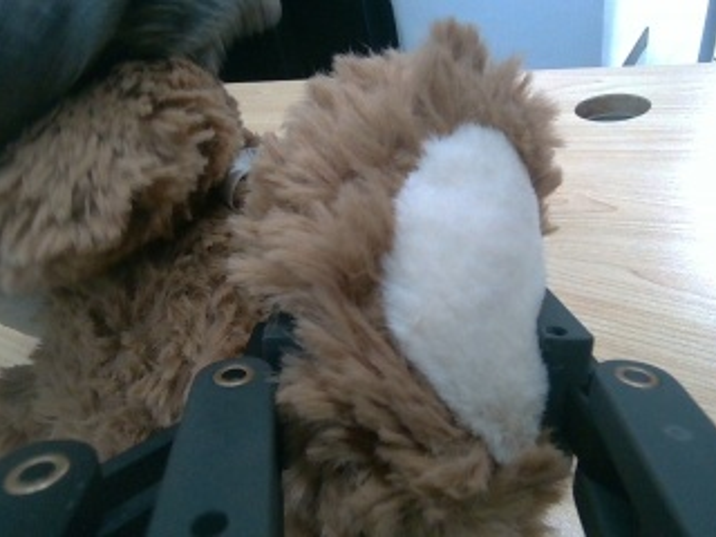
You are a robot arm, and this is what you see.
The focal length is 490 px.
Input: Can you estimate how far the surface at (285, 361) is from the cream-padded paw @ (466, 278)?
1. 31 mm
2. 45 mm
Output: 1
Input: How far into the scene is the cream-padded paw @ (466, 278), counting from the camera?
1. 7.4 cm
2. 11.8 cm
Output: 1
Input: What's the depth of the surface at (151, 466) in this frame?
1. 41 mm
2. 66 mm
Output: 2
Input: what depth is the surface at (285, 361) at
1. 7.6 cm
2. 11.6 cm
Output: 1
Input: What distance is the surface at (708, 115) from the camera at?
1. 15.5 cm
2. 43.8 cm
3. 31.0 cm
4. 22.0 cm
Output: 3
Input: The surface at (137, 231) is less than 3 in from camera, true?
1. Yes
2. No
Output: 2
